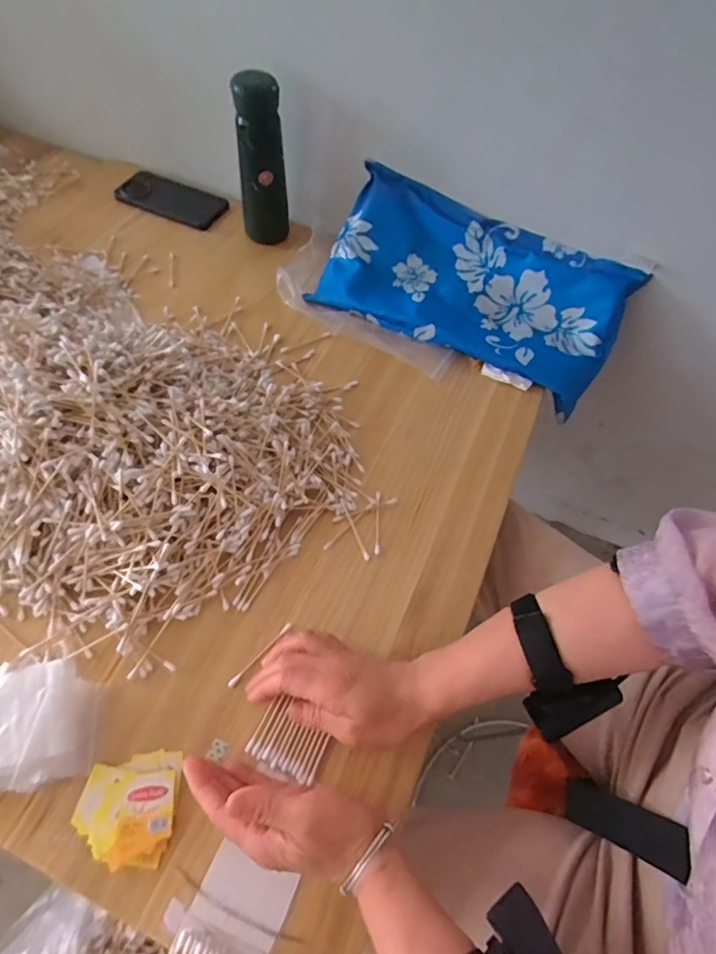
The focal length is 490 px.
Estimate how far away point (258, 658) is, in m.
0.423
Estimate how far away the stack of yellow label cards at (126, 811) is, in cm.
36.0
